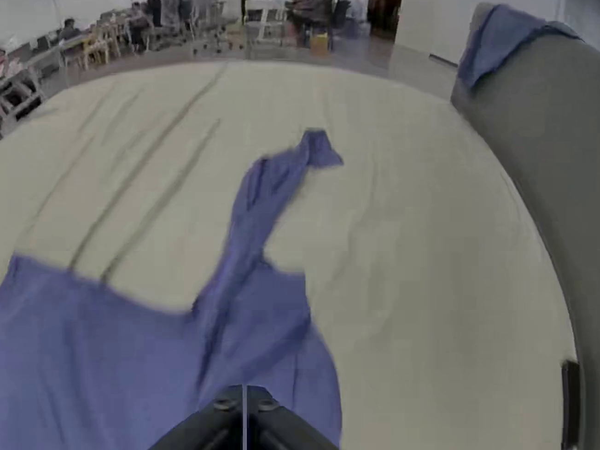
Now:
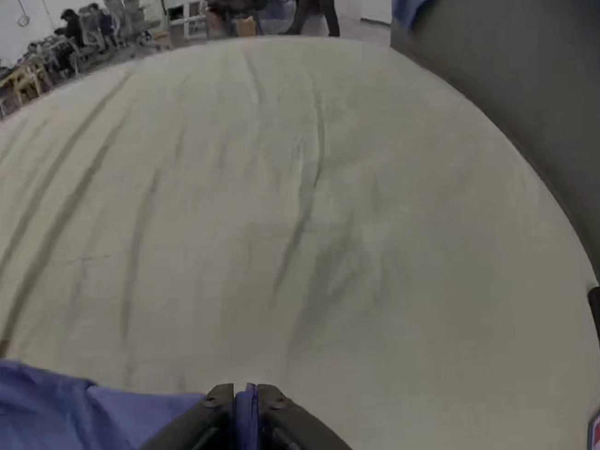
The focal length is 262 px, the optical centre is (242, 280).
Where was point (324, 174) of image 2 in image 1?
[370, 214]
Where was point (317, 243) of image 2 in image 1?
[356, 264]
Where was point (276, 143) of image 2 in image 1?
[340, 180]
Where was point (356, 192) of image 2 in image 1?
[390, 233]
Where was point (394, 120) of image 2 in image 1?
[434, 178]
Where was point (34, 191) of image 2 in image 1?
[129, 164]
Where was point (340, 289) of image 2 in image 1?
[365, 297]
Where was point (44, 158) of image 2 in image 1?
[137, 136]
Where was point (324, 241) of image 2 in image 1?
[361, 263]
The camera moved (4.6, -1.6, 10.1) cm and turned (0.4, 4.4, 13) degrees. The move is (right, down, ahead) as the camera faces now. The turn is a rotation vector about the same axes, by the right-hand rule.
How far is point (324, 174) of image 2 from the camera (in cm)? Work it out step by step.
In image 1: (370, 214)
Lens distortion: too large to triangulate
Depth by eye ≈ 26.8 cm
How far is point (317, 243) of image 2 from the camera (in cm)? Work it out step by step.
In image 1: (356, 264)
Lens distortion: too large to triangulate
Depth by eye ≈ 22.7 cm
